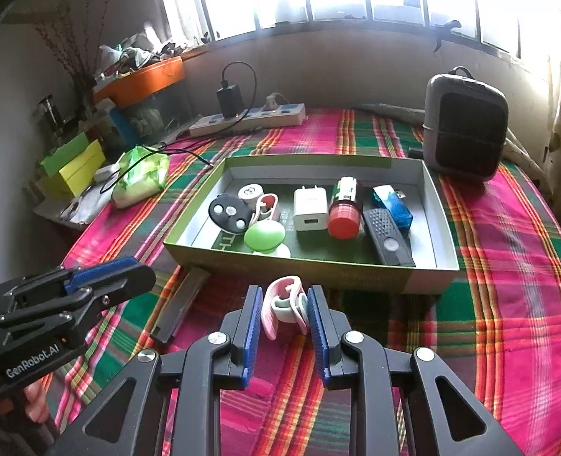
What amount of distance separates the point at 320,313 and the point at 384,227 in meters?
0.117

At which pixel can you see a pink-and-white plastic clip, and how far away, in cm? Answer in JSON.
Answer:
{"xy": [286, 305], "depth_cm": 12.0}

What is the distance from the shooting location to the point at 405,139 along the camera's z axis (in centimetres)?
33.5

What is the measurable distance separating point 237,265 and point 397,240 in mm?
127

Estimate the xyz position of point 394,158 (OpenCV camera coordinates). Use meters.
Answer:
(0.124, -0.076, 0.229)

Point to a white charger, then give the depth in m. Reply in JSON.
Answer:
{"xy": [309, 209], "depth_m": 0.212}

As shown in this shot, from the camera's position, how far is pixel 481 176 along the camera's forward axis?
21.7cm

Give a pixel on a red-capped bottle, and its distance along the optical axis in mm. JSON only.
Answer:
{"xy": [345, 210], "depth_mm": 192}

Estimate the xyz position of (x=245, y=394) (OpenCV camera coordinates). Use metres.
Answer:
(-0.024, 0.111, 0.127)

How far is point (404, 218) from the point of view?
0.194 m

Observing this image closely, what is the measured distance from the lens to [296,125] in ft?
1.391

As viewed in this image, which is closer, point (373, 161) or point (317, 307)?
point (317, 307)

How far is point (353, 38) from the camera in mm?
388

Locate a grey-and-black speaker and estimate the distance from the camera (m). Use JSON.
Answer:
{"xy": [466, 129], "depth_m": 0.194}

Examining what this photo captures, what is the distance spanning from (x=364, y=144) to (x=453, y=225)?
0.642 ft

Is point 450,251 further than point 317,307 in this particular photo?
Yes

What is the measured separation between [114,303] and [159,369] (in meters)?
0.065

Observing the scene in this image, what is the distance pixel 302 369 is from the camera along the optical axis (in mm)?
136

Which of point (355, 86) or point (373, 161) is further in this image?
point (355, 86)

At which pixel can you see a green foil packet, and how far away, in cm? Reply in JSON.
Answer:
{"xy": [142, 177], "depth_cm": 30.6}

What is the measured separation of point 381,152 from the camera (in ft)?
1.018

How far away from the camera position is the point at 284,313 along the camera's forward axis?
0.373 feet

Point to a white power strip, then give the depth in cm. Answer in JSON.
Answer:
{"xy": [247, 122], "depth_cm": 43.9}
